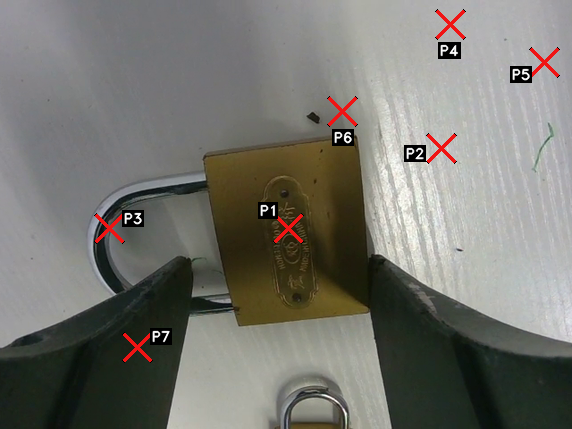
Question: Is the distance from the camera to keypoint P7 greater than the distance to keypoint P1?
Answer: no

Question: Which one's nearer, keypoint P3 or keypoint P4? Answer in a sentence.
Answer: That would be keypoint P4.

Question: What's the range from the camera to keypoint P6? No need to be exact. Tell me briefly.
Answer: Approximately 13 centimetres.

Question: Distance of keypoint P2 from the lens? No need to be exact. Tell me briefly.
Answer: 14 centimetres from the camera.

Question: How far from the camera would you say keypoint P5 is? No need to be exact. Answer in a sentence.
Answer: That's 13 centimetres.

